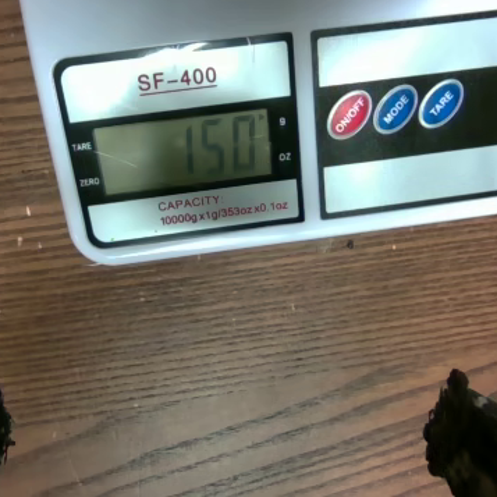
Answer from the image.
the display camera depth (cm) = 13.5
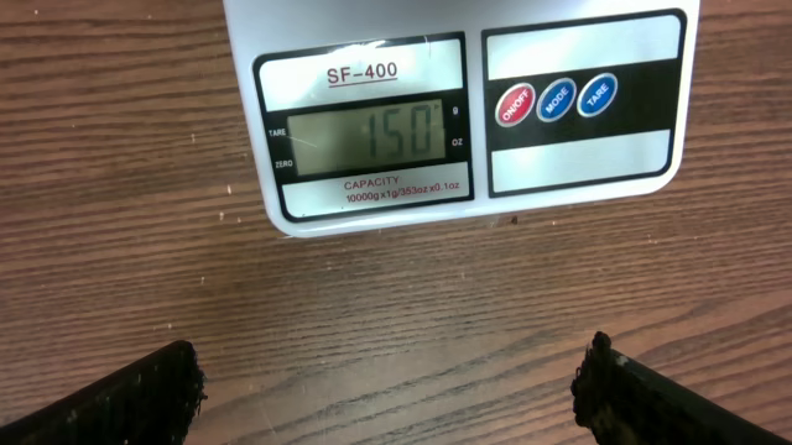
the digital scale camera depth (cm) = 13.4
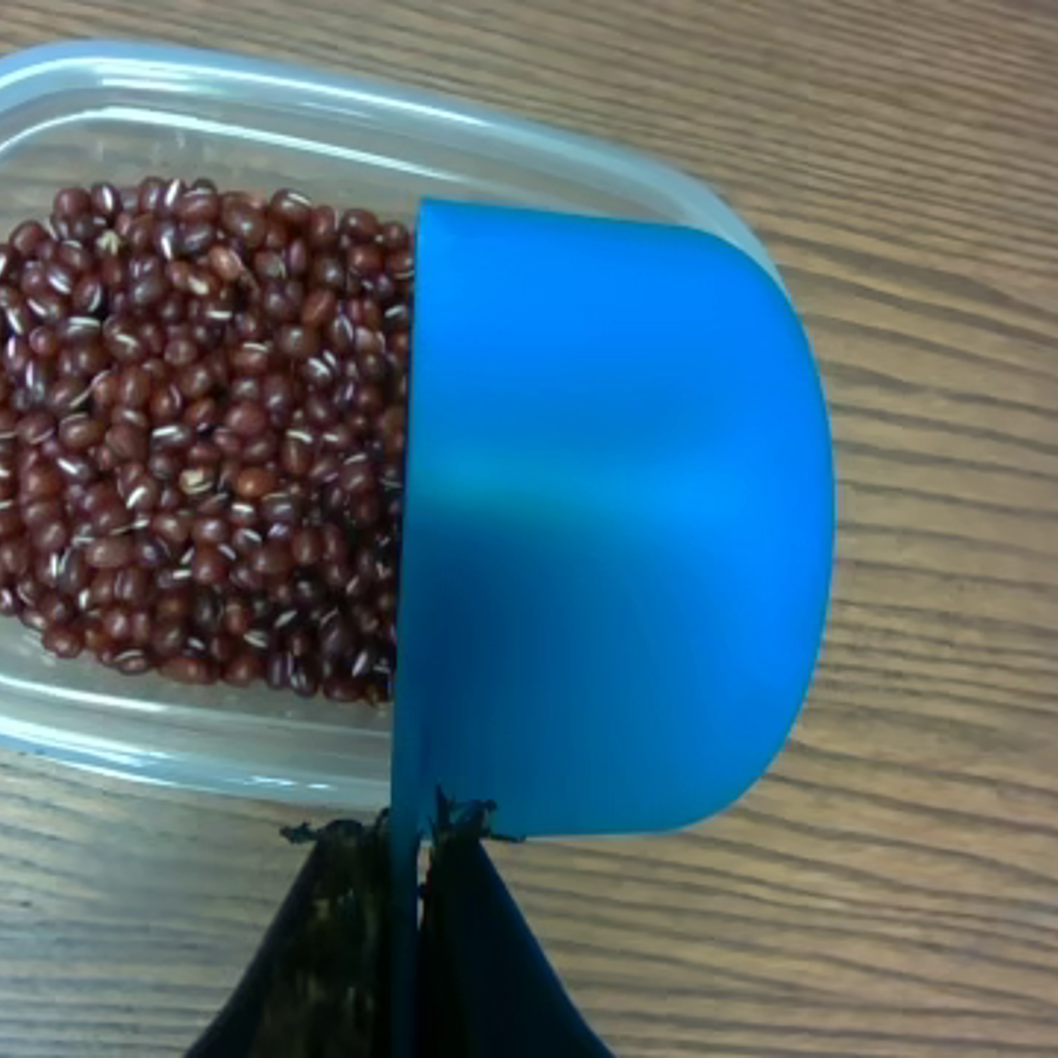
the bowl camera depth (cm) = 15.5
